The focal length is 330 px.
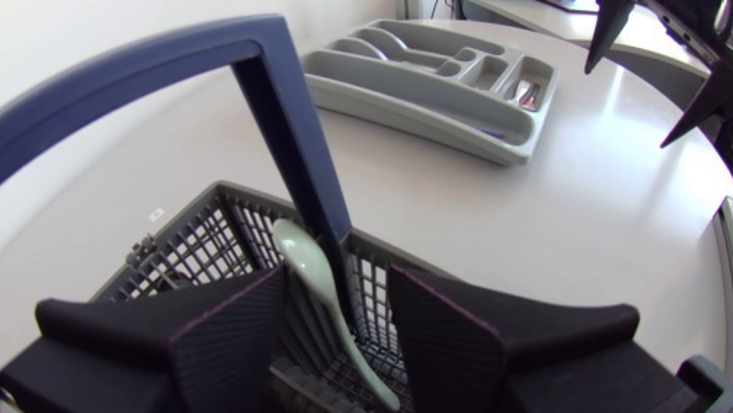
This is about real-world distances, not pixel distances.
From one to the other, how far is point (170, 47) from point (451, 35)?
0.57m

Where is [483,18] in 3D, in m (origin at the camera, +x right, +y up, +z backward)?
(0.449, 0.682, -1.021)

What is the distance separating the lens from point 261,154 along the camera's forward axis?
0.38m

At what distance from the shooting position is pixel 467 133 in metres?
0.31

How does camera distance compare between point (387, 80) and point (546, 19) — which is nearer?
point (387, 80)

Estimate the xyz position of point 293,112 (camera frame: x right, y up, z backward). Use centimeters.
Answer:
(-1.9, 2.4, -8.2)

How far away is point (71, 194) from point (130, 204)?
176mm

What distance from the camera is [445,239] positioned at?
273 mm

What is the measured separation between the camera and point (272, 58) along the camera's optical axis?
69 millimetres

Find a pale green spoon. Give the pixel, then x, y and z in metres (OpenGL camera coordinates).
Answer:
[319,281], at (-0.015, -0.025, -0.106)

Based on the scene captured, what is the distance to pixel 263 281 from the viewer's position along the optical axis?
3.18 inches

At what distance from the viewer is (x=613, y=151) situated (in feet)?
1.09

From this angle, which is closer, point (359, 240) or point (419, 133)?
point (359, 240)

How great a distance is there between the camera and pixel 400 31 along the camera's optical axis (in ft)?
1.84

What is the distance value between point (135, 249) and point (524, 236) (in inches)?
11.11

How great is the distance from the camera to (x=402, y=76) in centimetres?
41.0

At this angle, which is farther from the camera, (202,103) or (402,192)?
(202,103)

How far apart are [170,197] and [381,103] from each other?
10.66 inches
